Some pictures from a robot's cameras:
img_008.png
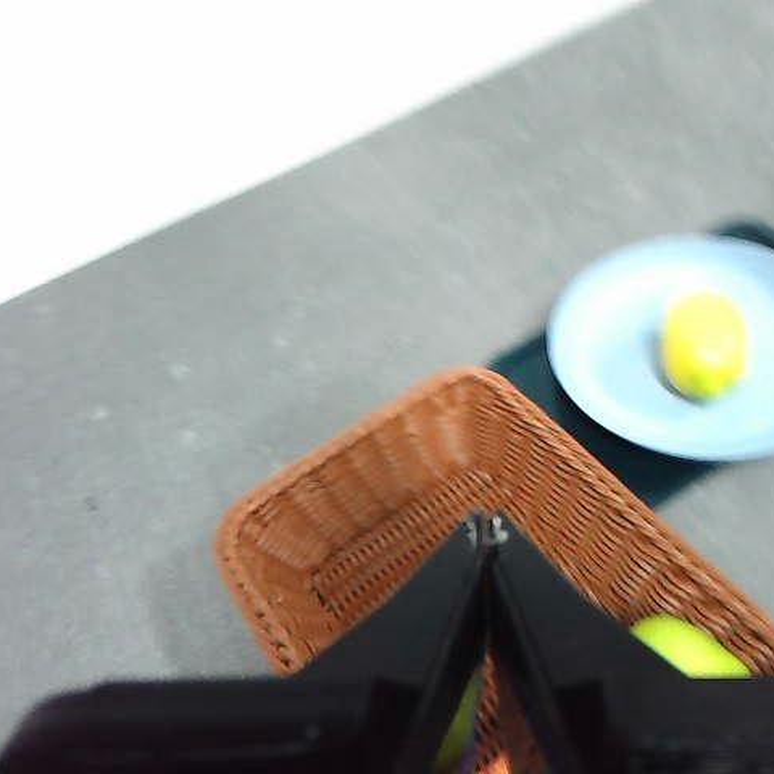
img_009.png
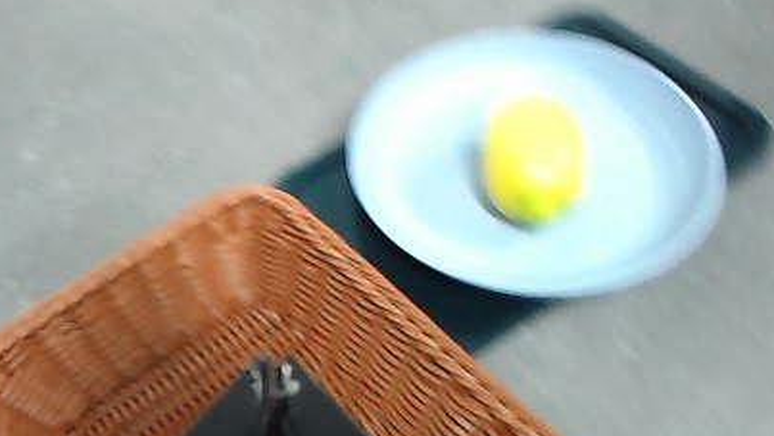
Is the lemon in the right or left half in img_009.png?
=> right
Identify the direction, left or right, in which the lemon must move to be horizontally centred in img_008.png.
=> left
